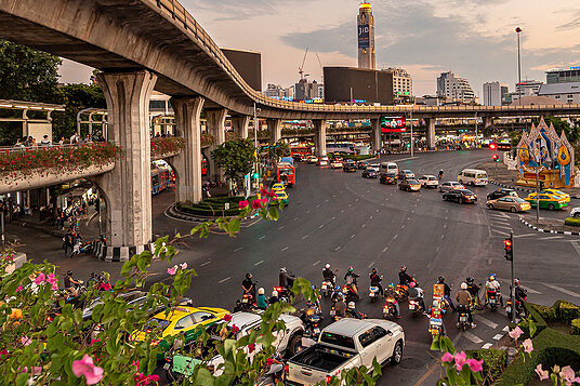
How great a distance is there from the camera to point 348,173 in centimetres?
6581

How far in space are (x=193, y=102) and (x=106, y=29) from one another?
21272 millimetres

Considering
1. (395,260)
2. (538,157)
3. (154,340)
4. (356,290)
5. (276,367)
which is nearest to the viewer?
(154,340)

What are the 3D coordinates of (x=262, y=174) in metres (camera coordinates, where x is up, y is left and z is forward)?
(2.28, 2.64, 53.03)

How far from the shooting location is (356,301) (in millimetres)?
18124

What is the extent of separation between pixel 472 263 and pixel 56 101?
36.9 m

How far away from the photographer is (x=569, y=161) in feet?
125

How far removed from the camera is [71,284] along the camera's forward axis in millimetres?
17409

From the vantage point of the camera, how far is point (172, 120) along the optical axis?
238ft

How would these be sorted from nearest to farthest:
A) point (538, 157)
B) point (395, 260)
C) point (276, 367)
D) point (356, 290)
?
point (276, 367) < point (356, 290) < point (395, 260) < point (538, 157)

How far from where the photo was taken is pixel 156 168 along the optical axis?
2584 inches

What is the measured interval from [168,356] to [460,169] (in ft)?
198

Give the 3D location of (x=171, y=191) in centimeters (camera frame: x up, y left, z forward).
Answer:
(54, 1218, 5427)

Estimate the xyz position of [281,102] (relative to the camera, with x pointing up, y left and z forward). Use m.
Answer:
(13.67, 0.90, 71.47)

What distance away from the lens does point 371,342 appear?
13.1m

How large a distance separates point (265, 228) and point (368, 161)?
44.5 metres

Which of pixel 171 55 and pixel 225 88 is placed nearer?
pixel 171 55

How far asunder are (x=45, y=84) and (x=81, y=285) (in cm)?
2750

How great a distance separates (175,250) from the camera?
4.75 meters

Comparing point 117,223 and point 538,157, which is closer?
point 117,223

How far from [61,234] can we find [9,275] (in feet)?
95.3

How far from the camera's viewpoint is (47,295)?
4.99 meters

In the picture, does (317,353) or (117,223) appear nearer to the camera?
(317,353)
